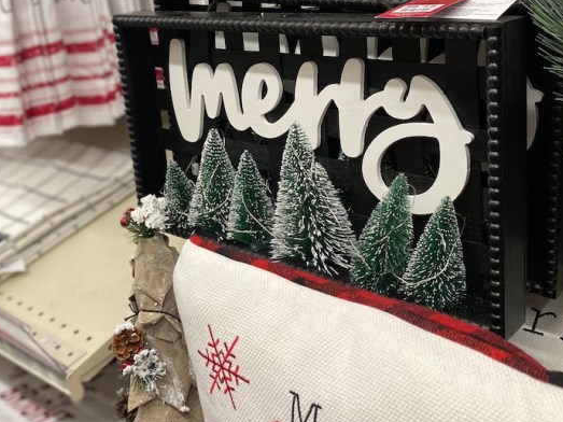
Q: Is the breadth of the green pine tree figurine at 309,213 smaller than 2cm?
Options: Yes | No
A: No
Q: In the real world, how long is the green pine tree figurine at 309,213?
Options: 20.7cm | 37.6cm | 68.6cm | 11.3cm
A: 11.3cm
